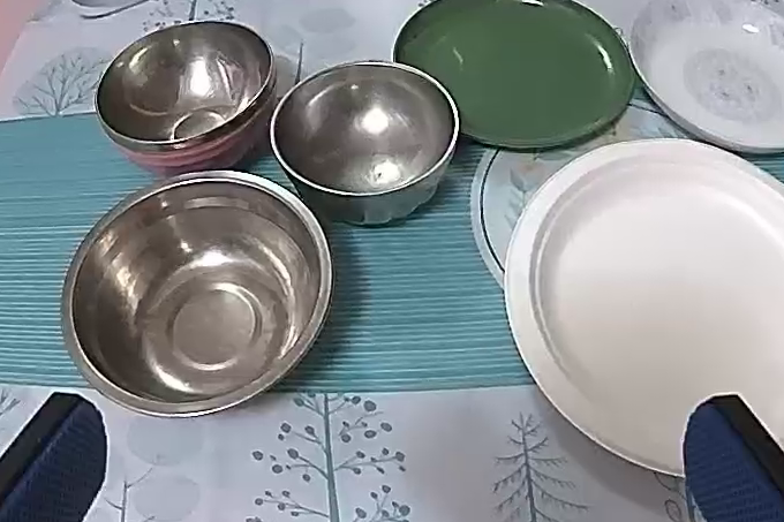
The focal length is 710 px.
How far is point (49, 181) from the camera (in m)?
0.47
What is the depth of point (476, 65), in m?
0.51
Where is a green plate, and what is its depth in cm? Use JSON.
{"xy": [536, 74], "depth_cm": 50.6}
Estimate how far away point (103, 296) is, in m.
0.38
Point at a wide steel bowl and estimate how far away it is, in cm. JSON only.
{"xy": [203, 282], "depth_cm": 41.1}
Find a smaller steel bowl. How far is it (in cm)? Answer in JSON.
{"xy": [363, 136], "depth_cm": 44.3}
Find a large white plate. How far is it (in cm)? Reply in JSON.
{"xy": [670, 277], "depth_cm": 40.5}
